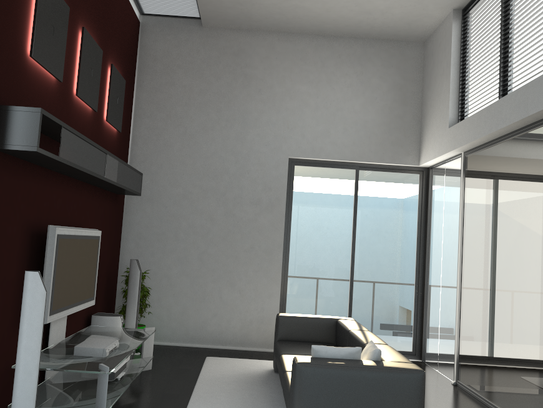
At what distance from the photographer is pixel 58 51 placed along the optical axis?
183 inches

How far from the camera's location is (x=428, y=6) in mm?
6833

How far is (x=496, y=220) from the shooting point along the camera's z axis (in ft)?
18.5

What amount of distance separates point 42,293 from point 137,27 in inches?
198

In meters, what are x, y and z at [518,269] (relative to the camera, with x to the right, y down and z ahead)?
(2.26, 0.60, 5.13)

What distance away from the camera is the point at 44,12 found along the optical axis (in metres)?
4.29

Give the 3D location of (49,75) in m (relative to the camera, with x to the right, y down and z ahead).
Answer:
(-1.88, -1.09, 4.63)

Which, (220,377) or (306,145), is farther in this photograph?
(306,145)

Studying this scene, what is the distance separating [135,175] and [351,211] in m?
3.04

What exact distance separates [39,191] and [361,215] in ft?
15.3

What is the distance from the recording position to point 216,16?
7.51 m

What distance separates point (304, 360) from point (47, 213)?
2.57 metres

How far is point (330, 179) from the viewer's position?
792cm

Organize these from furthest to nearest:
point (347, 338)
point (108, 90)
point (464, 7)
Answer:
point (464, 7) → point (108, 90) → point (347, 338)

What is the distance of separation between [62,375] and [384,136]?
17.0 ft

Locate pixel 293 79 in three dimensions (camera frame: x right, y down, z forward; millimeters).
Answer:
(316, -1775, 7891)

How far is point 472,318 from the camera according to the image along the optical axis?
6.08 meters

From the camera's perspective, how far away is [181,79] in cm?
783

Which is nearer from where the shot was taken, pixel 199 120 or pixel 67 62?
pixel 67 62

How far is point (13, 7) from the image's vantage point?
152 inches

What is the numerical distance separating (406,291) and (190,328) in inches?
120

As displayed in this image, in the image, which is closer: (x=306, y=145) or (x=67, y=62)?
(x=67, y=62)

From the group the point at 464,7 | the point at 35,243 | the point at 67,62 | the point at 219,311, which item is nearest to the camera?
the point at 35,243
